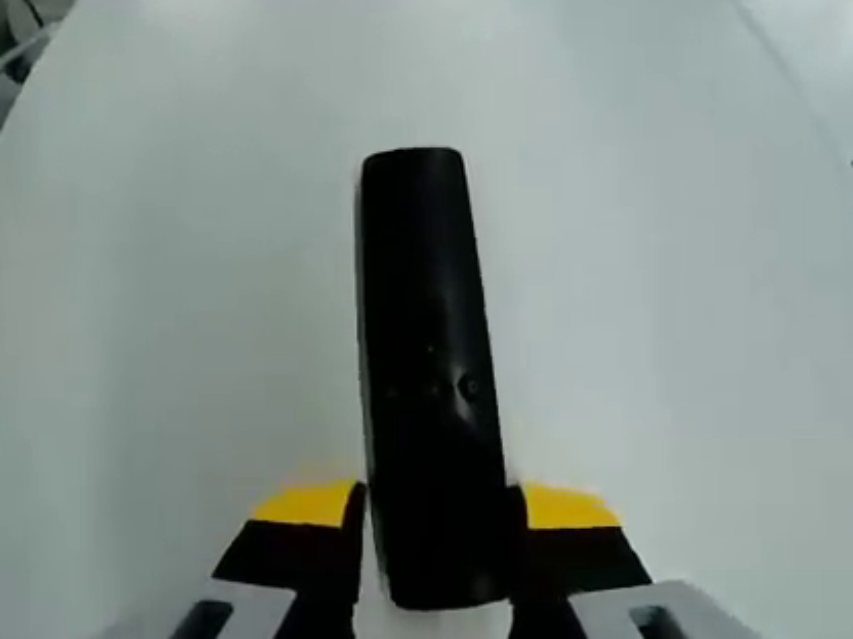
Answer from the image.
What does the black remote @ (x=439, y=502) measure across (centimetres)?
Close to 3.9 centimetres.
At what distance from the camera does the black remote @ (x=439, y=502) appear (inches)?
4.2 inches from the camera.
